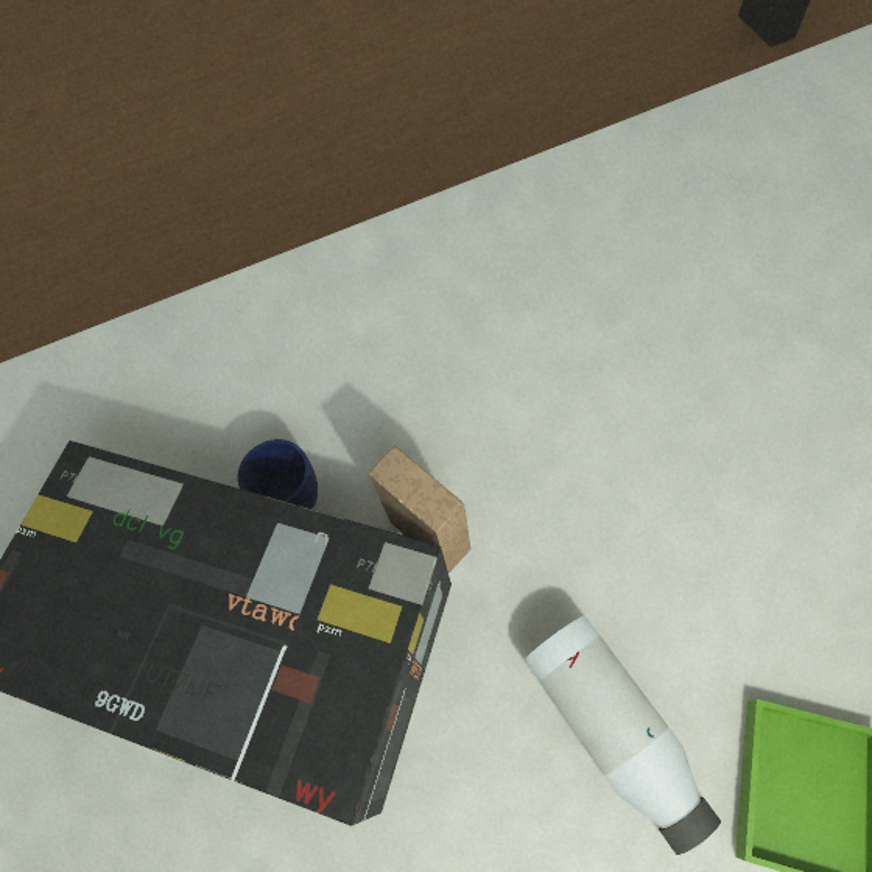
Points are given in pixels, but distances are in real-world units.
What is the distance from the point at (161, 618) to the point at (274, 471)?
5.7 inches
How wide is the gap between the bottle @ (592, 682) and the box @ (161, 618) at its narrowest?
2.3 inches
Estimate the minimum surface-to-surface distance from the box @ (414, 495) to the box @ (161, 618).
0.2 inches
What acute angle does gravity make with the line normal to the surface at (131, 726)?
0°
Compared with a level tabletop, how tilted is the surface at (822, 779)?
0°
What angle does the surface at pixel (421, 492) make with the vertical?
90°
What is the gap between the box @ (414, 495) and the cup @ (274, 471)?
2.0 inches
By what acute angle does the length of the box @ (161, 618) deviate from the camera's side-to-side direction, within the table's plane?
18°
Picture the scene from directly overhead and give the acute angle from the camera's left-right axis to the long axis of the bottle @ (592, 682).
57°
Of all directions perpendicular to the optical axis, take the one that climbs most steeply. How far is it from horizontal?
26°
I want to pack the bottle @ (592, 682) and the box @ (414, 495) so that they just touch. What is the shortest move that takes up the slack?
2.9 inches
